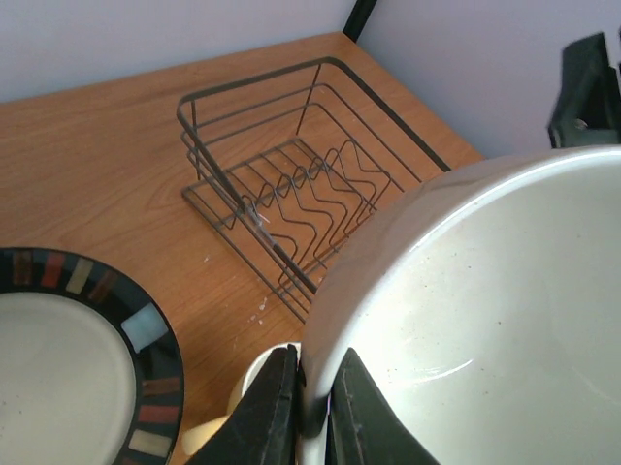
which one is more distant the rack at pixel <290, 193> or pixel <300, 430>
[A] the rack at pixel <290, 193> [B] pixel <300, 430>
=> [A]
When you look at this picture and think about how far things are from the camera, which would you say is nearer, pixel <545, 403> or pixel <290, 366>?
[A] pixel <545, 403> [B] pixel <290, 366>
=> [B]
how far is the rack at pixel <290, 193> from pixel <68, 301> in real life
[A] 29.4 cm [B] 96.8 cm [C] 53.3 cm [D] 175.7 cm
=> [A]
